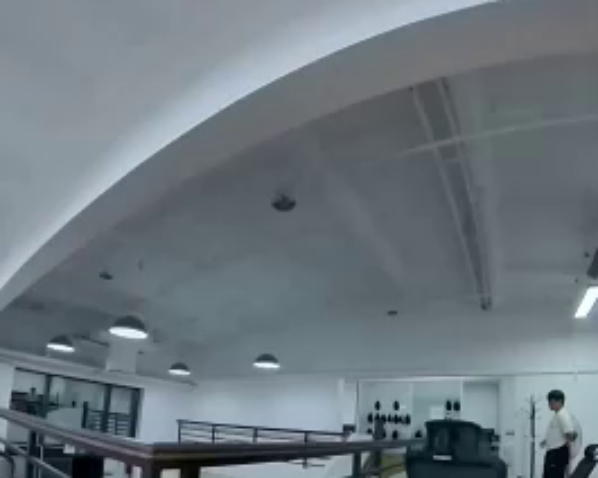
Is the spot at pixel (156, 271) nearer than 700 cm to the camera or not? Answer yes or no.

yes

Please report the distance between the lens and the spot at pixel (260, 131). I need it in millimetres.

1371 mm

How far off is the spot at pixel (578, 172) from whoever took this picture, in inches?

112.2 in

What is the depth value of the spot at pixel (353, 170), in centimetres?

348.9 cm

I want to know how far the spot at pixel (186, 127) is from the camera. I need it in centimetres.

142.8 cm

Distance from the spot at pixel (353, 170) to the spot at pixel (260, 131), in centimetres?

223.8 cm

